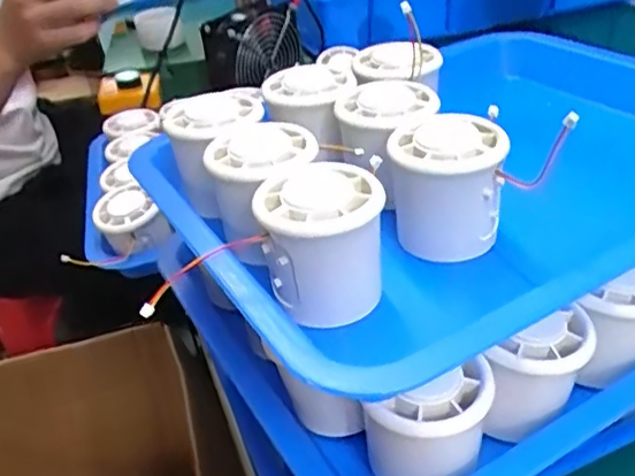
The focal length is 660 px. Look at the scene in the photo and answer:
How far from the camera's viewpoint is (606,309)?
1.008 feet

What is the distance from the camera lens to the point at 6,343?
3.851 feet

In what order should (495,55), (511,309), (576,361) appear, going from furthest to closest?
1. (495,55)
2. (576,361)
3. (511,309)

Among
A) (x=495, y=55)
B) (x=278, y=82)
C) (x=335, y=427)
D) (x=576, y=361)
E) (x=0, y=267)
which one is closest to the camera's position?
(x=576, y=361)

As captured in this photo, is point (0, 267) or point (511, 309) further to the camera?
point (0, 267)

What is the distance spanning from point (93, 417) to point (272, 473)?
76.3cm

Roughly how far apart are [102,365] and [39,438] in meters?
0.196

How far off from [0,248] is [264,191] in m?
0.818

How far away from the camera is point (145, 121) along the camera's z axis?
677mm

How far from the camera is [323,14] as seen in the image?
0.910 metres

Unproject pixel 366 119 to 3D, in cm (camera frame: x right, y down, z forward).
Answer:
(2.7, -6.5, 35.9)

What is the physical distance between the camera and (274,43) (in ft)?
2.700

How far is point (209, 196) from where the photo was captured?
14.17 inches

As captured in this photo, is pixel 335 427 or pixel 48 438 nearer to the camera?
pixel 335 427

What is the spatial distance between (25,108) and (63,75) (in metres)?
0.874

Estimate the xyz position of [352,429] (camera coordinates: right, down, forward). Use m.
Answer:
(0.017, 0.094, 0.321)

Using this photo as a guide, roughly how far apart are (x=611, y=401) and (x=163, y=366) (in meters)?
0.795

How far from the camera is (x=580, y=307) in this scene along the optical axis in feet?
0.997

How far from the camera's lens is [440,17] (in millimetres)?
1003

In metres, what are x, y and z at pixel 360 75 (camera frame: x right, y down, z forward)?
(0.028, -0.104, 0.422)

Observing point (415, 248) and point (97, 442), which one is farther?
point (97, 442)

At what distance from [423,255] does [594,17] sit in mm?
942

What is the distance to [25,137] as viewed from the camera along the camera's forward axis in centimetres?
106.3
